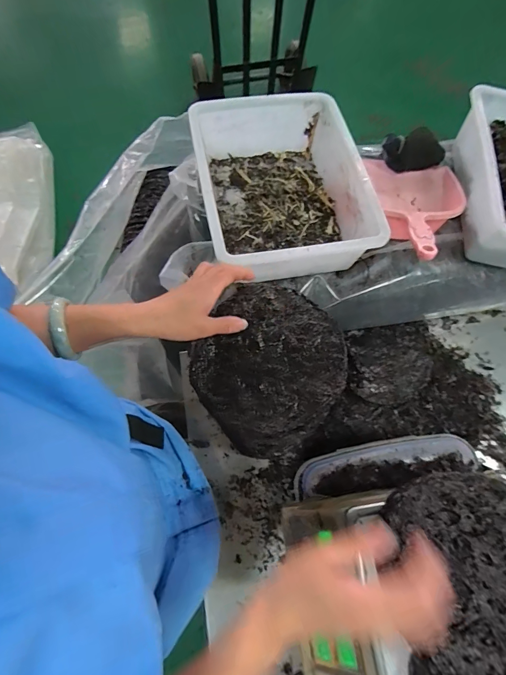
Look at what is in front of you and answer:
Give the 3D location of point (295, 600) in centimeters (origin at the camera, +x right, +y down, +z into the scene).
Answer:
(3.5, 21.5, 29.2)

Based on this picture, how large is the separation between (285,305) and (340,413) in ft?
0.97

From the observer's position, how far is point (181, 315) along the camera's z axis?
0.40m

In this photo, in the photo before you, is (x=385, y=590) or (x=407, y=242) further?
(x=407, y=242)

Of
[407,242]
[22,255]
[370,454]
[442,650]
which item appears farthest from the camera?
[22,255]

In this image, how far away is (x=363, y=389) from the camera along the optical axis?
2.251 ft

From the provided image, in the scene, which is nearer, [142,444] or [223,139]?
[142,444]

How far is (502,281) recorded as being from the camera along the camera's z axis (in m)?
0.70

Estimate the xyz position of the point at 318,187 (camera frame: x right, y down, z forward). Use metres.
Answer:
(0.131, -0.302, 0.717)

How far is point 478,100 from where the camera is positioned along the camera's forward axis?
68.7 cm

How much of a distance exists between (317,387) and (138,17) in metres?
2.62

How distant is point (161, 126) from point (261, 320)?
1.736 ft

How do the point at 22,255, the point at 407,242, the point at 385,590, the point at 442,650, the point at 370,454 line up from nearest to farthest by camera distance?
the point at 385,590, the point at 442,650, the point at 370,454, the point at 407,242, the point at 22,255

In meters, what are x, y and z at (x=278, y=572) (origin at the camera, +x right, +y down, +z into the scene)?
(0.022, 0.201, 0.305)

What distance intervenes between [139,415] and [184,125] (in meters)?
0.65

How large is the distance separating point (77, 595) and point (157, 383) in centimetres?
60.5

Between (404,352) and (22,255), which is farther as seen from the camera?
(22,255)

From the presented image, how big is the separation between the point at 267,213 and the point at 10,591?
640 mm

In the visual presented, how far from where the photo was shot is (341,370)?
0.45 meters

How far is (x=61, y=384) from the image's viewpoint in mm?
281

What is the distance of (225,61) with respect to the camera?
61.87 inches

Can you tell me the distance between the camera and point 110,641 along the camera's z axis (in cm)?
21.3

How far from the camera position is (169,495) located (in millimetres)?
511
